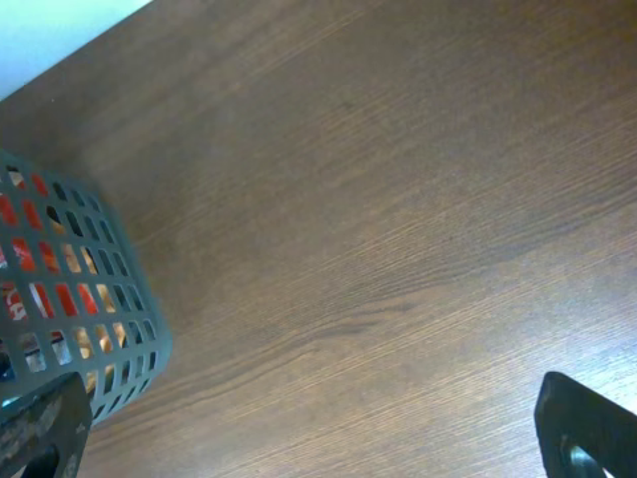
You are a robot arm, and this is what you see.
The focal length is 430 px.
> Tell me how far into the scene the container at column 29, row 266 sits, measured from the camera. Answer in a sentence.
Seen from the camera, the container at column 29, row 266 lies at a depth of 29.5 centimetres.
> I'd like to know the distance between the container at column 29, row 266 and the spot at pixel column 526, row 211. Answer in a sentence.
The distance separating the container at column 29, row 266 and the spot at pixel column 526, row 211 is roughly 39.6 centimetres.
> Tell me the distance from the viewpoint to the spot at pixel column 539, row 380. Answer in a sentence.
In camera coordinates, the spot at pixel column 539, row 380 has a depth of 36.9 centimetres.
> Which is more close to camera, the spot at pixel column 526, row 211 or the spot at pixel column 575, row 430? Answer in a sentence.
Depth-wise, of the spot at pixel column 526, row 211 and the spot at pixel column 575, row 430, the nearer is the spot at pixel column 575, row 430.
> Compute the depth of the spot at pixel column 620, row 308 in camera coordinates. Answer in a sentence.
The picture puts the spot at pixel column 620, row 308 at a depth of 36.0 centimetres.
> What depth would a depth sensor at the camera report for the spot at pixel column 238, row 75? Answer in a sentence.
The distance between the camera and the spot at pixel column 238, row 75 comes out to 44.8 centimetres.
